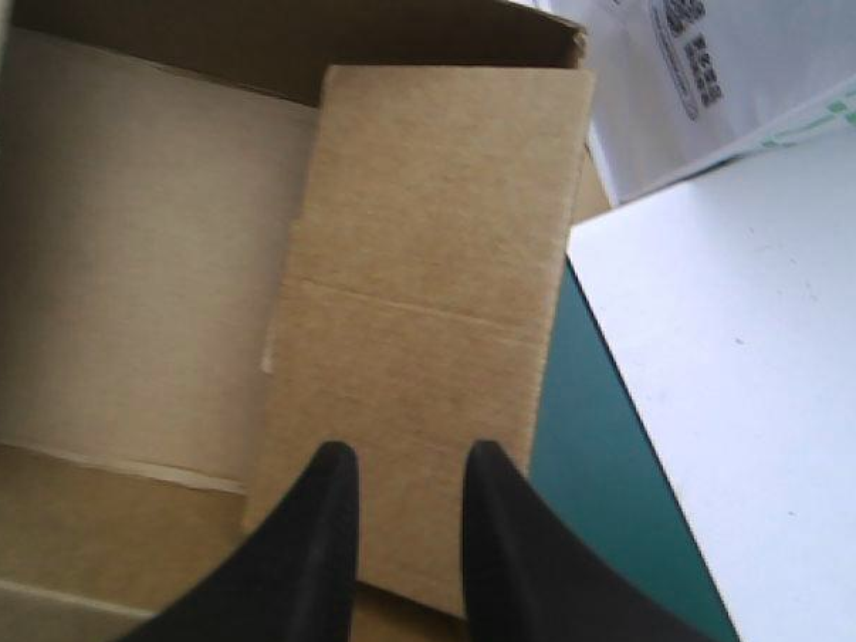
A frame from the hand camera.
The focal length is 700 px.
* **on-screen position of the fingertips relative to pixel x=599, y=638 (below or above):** Above.
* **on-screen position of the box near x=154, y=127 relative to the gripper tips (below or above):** Above.
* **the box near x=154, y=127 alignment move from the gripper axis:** Left by 112 millimetres, up by 37 millimetres.
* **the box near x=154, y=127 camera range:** 314 millimetres.
